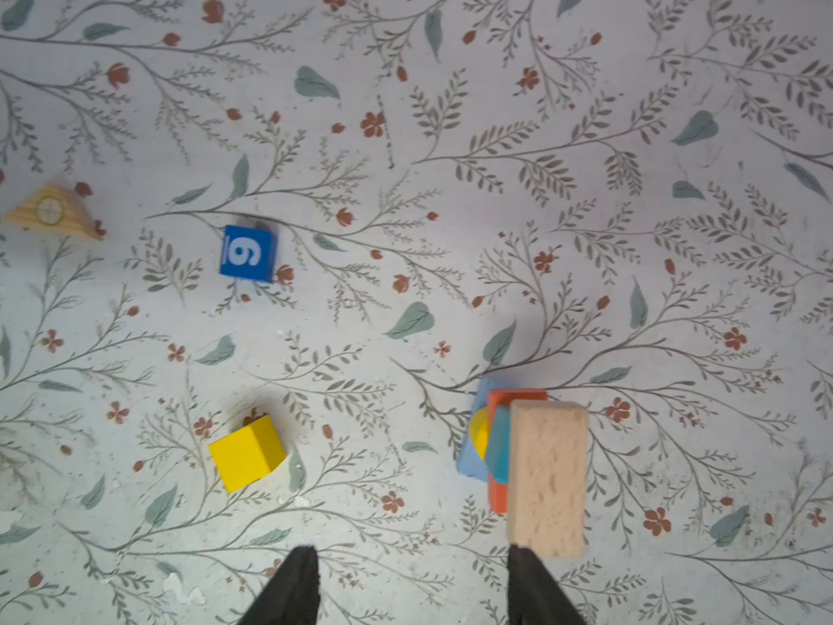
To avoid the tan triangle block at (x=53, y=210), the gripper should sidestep right.
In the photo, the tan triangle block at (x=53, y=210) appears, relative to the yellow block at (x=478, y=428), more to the left.
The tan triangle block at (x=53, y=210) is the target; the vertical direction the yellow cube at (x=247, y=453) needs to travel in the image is up.
